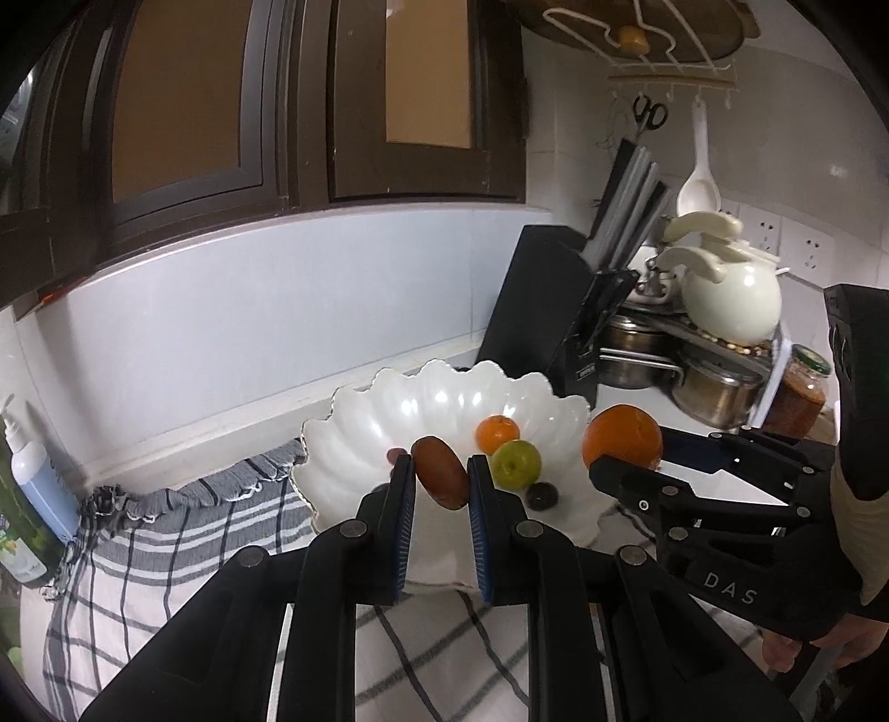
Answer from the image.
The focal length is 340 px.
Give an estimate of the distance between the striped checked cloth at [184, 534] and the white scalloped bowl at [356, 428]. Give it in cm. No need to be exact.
Somewhere around 23cm.
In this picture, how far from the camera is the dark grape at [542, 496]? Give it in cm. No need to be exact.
Estimated at 28cm.
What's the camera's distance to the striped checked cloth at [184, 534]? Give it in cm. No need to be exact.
25cm or so.
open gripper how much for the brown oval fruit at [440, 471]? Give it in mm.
Around 16mm, I'd say.
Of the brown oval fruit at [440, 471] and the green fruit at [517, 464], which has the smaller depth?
The brown oval fruit is closer to the camera.
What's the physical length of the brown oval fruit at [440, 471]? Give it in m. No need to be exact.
I make the brown oval fruit at [440, 471] about 0.03m.
